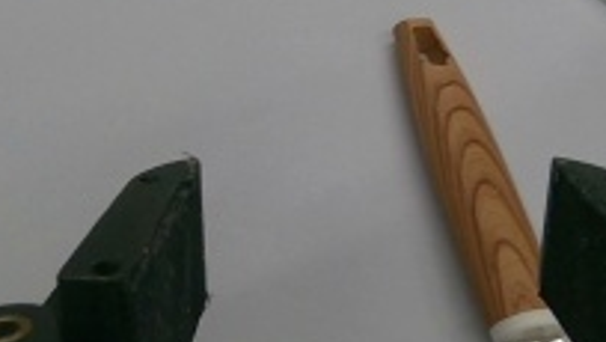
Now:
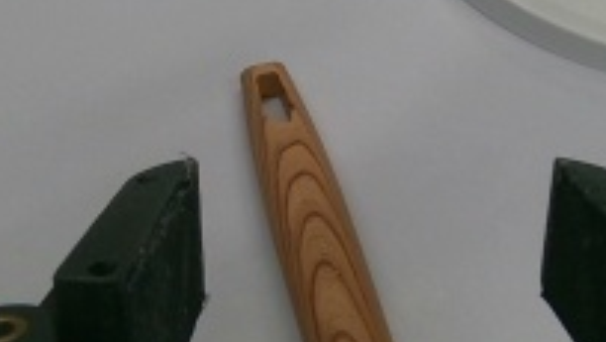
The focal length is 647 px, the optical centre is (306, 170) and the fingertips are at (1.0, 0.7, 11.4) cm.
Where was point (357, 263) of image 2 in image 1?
[512, 187]
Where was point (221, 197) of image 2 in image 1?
[367, 136]
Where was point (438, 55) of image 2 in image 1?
[574, 37]
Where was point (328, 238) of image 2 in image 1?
[487, 162]
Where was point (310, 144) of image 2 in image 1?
[464, 85]
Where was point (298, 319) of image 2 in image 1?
[452, 235]
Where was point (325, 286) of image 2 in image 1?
[486, 201]
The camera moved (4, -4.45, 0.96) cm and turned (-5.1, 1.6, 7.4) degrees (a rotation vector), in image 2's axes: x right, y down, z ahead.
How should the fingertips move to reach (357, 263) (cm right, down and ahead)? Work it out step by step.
Match in image 1: (512, 187)
Lens distortion: small
With the camera's turn undone = (512, 187) rotated by (5.1, -1.6, -7.4) degrees = (490, 104)
Disparity in y = 104 − 263 = -159 px
Pixels from centre = 104 − 170 = -66 px
Depth = (focal length × move down − pixels from centre × move ahead) ÷ disparity = (647 × (-4.45) − (-66) × 0.96) ÷ (-159) = (-2879.15 − (-63.36)) ÷ (-159) = -2815.79 ÷ (-159) = 17.7 cm
Right of the camera = (x − centre x) × depth ÷ focal length = (357 − 306) × 17.7 ÷ 647 = 1.4 cm
Down from the camera = (y − centre y) × depth ÷ focal length = (263 − 170) × 17.7 ÷ 647 = 2.5 cm
Offset = (right, down, depth) − fingertips = (1.4, 2.5, 17.7) − (1.0, 0.7, 11.4) = (0.4, 1.8, 6.3) cm
If I closed now, would that point be between the fingertips? no
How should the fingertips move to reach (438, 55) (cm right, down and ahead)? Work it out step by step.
Match in image 1: (574, 37)
Lens distortion: small
With the camera's turn undone = (574, 37) rotated by (5.1, -1.6, -7.4) degrees = (536, -55)
Disparity in y = -55 − 55 = -110 px
Pixels from centre = -55 − 170 = -225 px
Depth = (focal length × move down − pixels from centre × move ahead) ÷ disparity = (647 × (-4.45) − (-225) × 0.96) ÷ (-110) = (-2879.15 − (-216)) ÷ (-110) = -2663.15 ÷ (-110) = 24.2 cm
Right of the camera = (x − centre x) × depth ÷ focal length = (438 − 306) × 24.2 ÷ 647 = 4.9 cm
Down from the camera = (y − centre y) × depth ÷ focal length = (55 − 170) × 24.2 ÷ 647 = -4.3 cm
Offset = (right, down, depth) − fingertips = (4.9, -4.3, 24.2) − (1.0, 0.7, 11.4) = (3.9, -5.0, 12.8) cm
If I closed now, would that point be between the fingertips? no
